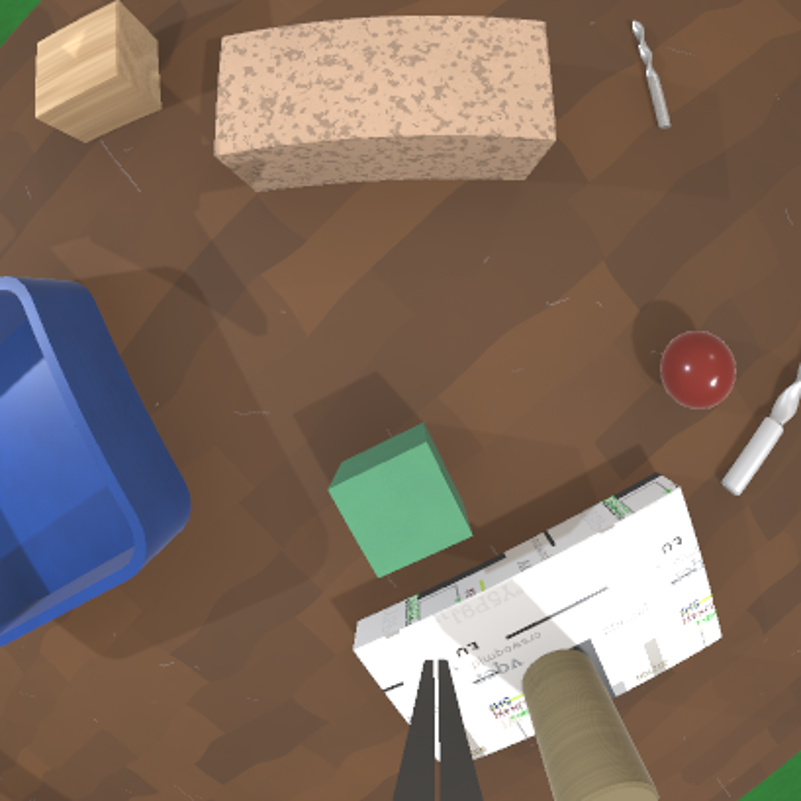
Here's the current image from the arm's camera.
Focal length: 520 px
Tell me the sideways distance I'd have to cover to line up with the tray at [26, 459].
Answer:
left by 8.6 inches
whats the distance gripper tips -> the block at [400, 502]
Answer:
about 3.6 inches
To center the gripper on the drill bit at [653, 79], go left or right?
Answer:
right
In the left-right direction, how far is the box at [547, 602] from the fingers?
Answer:
right by 2.0 inches
What is the current distance between the fingertips and the cylinder?
Answer:
about 3.9 inches
